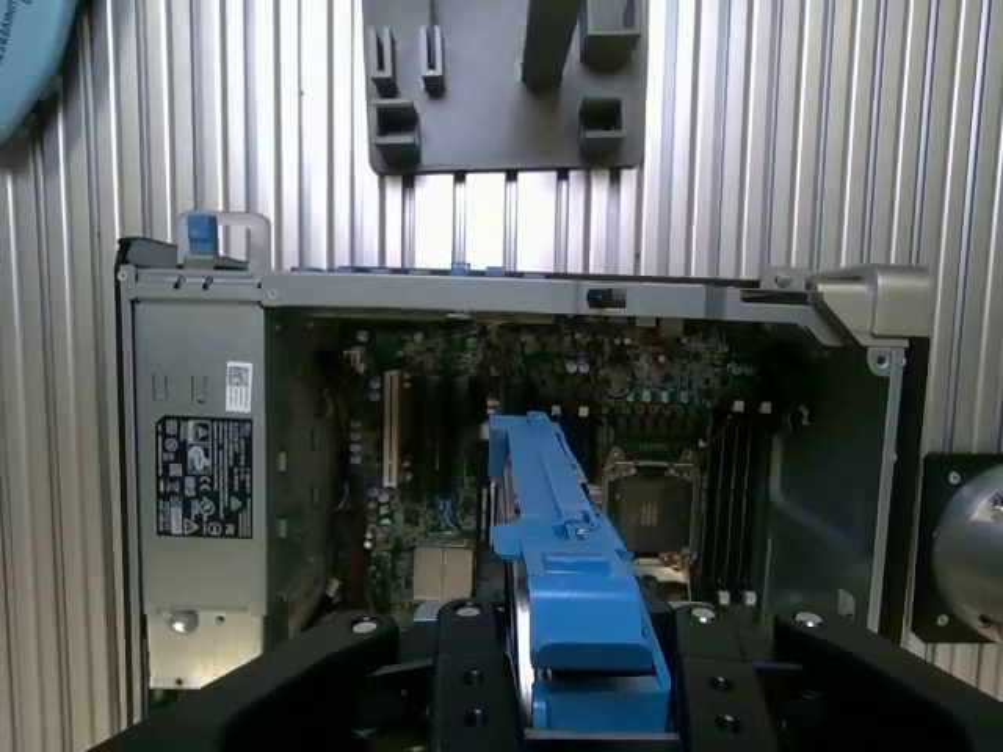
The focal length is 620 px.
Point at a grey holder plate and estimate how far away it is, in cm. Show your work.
Pixel: (475, 118)
Endpoints: (367, 86), (644, 86)
Size in the image = 644 - 367 = 277 px
Physical size ≈ 20.7 cm
Distance = focal length * physical size / size in the image = 620 * 20.7 / 277 = 46.3 cm
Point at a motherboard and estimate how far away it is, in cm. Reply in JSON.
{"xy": [649, 398], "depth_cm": 46.1}
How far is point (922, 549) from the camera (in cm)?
50.4
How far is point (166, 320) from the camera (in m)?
0.31
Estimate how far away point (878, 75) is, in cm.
47.1
